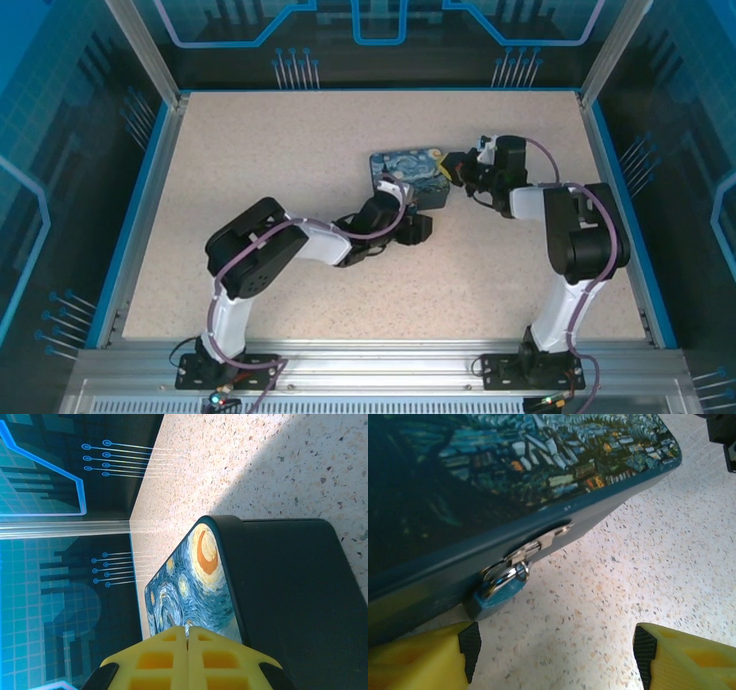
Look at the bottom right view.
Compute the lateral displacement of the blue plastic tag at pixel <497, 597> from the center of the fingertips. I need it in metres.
left by 0.021
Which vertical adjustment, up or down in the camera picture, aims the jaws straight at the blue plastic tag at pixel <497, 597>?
up
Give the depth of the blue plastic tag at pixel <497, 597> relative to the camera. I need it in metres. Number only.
0.082
